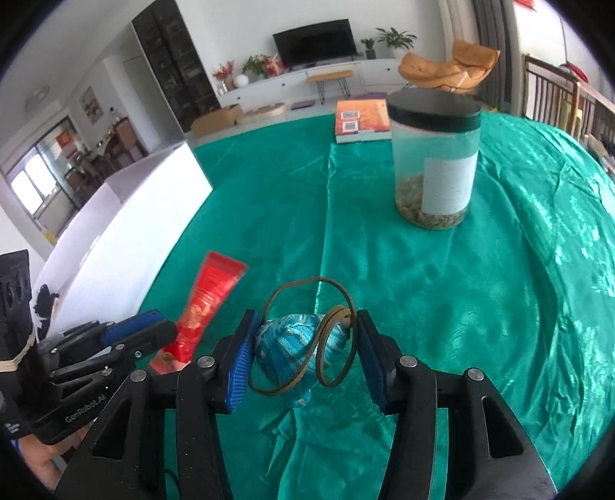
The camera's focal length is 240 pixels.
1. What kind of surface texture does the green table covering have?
It is smooth and slightly shiny, with creases and wrinkles across it.
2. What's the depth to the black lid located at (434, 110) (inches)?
Approximately 4.4 inches
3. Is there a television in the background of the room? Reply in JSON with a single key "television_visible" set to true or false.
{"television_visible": true}
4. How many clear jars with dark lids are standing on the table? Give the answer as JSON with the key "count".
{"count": 1}
